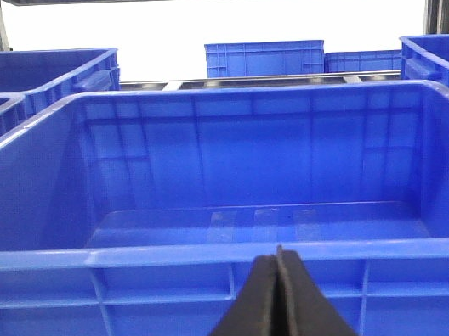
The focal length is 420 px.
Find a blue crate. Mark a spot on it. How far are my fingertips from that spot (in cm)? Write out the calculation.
Where the fingertips would meet: at (279, 284), depth ≈ 11.7 cm
Blue crate: at (277, 57), depth ≈ 152.8 cm
Ahead = object depth - fingertip depth = 152.8 - 11.7 = 141.1 cm
Right of the fingertips ≈ 2.9 cm
Down from the fingertips ≈ -44.5 cm
Total distance = √(ahead² + right² + down²) = √(141.1² + 2.9² + (-44.5)²) = 148.0 cm
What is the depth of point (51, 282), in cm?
21.5
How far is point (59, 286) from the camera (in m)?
0.216
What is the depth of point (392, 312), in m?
0.227
